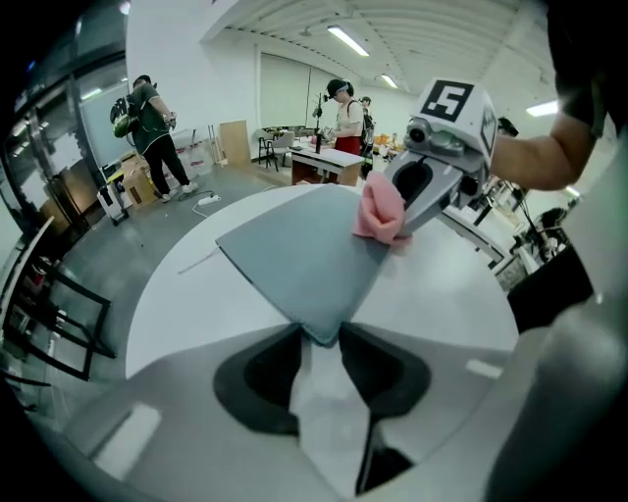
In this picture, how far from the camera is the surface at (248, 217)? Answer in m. 0.197 meters.
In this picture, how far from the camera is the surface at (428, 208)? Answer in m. 0.133 meters.
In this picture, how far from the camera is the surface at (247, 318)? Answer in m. 0.109 meters.
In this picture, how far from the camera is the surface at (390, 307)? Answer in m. 0.126 meters.
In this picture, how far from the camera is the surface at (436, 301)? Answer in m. 0.132 meters.
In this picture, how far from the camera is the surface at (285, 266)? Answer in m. 0.138 meters.
